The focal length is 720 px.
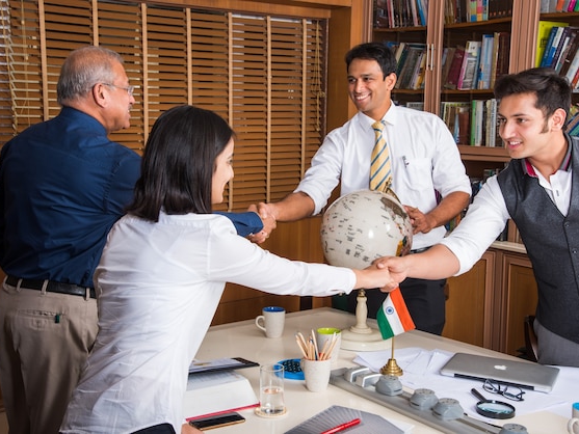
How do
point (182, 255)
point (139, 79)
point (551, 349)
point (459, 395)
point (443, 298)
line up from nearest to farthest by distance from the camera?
point (182, 255) < point (459, 395) < point (551, 349) < point (443, 298) < point (139, 79)

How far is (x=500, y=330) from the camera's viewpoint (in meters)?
4.12

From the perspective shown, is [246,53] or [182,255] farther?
[246,53]

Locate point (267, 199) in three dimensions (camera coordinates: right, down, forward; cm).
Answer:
(-14, -11, 477)

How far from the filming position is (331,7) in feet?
15.9

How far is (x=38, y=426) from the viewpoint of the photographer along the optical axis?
8.33 ft

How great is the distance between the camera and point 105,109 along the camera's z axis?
2.66 m

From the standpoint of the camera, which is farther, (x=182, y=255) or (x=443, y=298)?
(x=443, y=298)

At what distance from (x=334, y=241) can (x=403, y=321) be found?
33cm

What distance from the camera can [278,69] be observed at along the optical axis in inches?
188

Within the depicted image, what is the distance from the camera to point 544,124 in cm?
239

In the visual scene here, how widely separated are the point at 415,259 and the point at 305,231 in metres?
2.51

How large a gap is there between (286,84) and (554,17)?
1.73 m

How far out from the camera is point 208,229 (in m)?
1.73

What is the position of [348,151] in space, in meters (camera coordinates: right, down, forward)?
(0.27, -0.30, 3.25)

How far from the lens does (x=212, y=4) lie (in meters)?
4.33

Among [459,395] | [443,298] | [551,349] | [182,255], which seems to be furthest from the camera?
[443,298]

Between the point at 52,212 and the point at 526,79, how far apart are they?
1659 millimetres

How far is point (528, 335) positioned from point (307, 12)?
9.03 feet

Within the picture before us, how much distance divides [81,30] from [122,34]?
0.24m

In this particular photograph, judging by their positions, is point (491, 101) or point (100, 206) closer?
point (100, 206)

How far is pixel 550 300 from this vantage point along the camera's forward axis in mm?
2456

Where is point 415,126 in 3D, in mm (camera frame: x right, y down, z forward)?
(558, -403, 3205)
